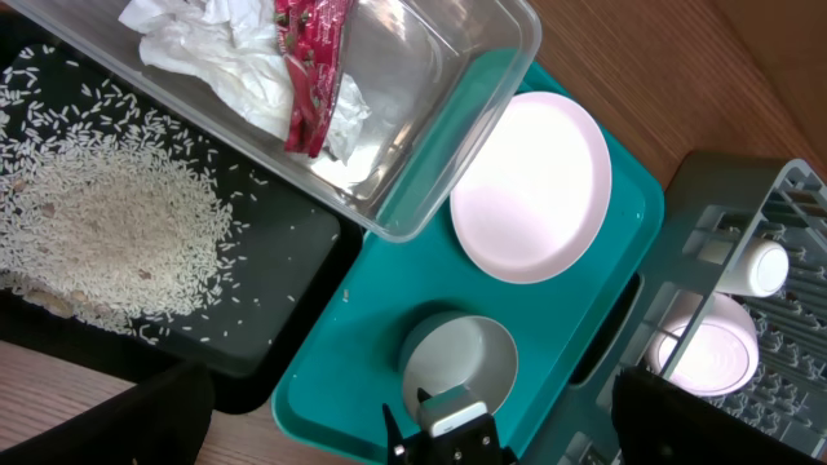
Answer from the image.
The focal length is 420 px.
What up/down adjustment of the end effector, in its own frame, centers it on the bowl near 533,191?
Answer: 7.7 cm down
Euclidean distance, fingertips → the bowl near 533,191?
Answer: 36.0 cm
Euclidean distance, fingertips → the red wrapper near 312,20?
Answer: 27.0 cm
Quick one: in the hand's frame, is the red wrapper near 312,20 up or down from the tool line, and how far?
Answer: 7.8 cm up
